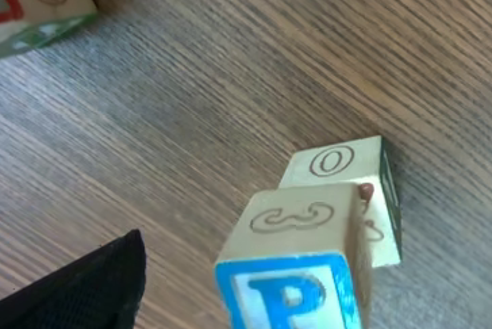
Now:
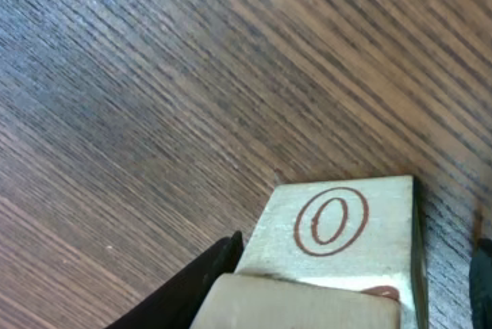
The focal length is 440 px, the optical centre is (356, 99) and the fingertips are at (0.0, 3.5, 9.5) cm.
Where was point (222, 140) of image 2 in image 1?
[257, 125]
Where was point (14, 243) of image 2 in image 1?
[108, 222]
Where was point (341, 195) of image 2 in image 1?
[337, 150]
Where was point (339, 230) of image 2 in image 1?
[337, 164]
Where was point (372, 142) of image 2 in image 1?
[354, 116]
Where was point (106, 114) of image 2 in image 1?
[179, 115]
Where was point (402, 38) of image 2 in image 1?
[365, 48]
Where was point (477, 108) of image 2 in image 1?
[416, 87]
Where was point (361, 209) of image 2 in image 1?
[350, 153]
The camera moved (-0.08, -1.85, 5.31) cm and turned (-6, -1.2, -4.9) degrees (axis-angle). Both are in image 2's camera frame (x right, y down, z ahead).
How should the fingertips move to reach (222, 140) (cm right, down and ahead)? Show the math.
Match in image 1: (257, 125)
Lens distortion: small
With the camera's turn undone = (257, 125) rotated by (6, 1.2, 4.9) degrees = (267, 71)
Parallax in y = 71 - 140 = -69 px
Pixels from centre = 71 - 99 = -28 px
Depth = (focal length * move down - pixels from centre * move ahead) / parallax = (440 * (-1.85) - (-28) * 5.31) / (-69) = (-814 - (-148.68)) / (-69) = -665.32 / (-69) = 9.6 cm
Right of the camera = (x - centre x) * depth / focal length = (222 - 356) * 9.6 / 440 = -2.9 cm
Down from the camera = (y - centre y) * depth / focal length = (140 - 99) * 9.6 / 440 = 0.9 cm
Offset = (right, down, depth) - fingertips = (-2.9, 0.9, 9.6) - (0.0, 3.5, 9.5) = (-2.9, -2.6, 0.1) cm
Between the fingers? no
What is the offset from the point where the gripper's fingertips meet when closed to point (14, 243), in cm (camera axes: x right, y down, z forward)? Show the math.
Match in image 1: (108, 222)
Lens distortion: small
With the camera's turn undone = (108, 222) rotated by (6, 1.2, 4.9) degrees = (118, 152)
Parallax in x = 118 - 14 = 104 px
Pixels from centre = 118 - 356 = -238 px
Depth = (focal length * move right - pixels from centre * move ahead) / parallax = (440 * (-0.08) - (-238) * 5.31) / 104 = (-35.2 - (-1263.78)) / 104 = 1228.58 / 104 = 11.8 cm
Right of the camera = (x - centre x) * depth / focal length = (14 - 356) * 11.8 / 440 = -9.2 cm
Down from the camera = (y - centre y) * depth / focal length = (243 - 99) * 11.8 / 440 = 3.9 cm
Offset = (right, down, depth) - fingertips = (-9.2, 3.9, 11.8) - (0.0, 3.5, 9.5) = (-9.2, 0.4, 2.3) cm
Between the fingers? no
